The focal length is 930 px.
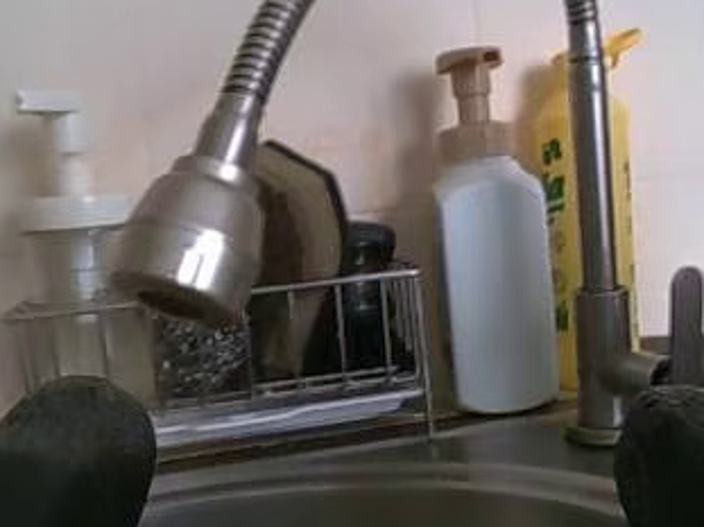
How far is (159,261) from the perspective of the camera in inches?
9.50

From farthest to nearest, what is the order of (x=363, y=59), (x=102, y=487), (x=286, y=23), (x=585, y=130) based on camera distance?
(x=363, y=59) → (x=585, y=130) → (x=286, y=23) → (x=102, y=487)

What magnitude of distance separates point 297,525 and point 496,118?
0.248 metres

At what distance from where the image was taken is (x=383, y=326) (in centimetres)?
44.9

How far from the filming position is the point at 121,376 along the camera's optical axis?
44.9 cm

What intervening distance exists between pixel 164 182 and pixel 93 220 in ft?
0.614

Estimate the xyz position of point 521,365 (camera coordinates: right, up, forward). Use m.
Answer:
(0.086, -0.052, 0.466)

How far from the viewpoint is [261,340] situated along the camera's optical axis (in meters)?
0.441

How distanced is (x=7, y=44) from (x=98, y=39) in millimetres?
45

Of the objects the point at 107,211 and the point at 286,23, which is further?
the point at 107,211

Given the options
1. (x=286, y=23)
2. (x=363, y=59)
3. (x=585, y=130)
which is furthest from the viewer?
(x=363, y=59)

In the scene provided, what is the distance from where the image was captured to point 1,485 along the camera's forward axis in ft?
0.238

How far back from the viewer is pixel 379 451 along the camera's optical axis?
44.1cm

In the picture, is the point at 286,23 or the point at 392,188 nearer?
the point at 286,23

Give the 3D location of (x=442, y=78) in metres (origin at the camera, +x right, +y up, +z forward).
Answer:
(0.048, 0.100, 0.505)

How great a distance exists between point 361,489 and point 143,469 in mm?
321

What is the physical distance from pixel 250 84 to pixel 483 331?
0.229 meters

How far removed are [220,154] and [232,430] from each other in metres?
0.204

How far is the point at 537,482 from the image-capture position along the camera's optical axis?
1.277 ft

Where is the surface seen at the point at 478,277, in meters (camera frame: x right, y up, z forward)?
(0.063, -0.007, 0.461)

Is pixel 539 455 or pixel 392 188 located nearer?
pixel 539 455

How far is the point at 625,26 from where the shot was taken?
0.530 m

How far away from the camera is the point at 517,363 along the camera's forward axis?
466mm
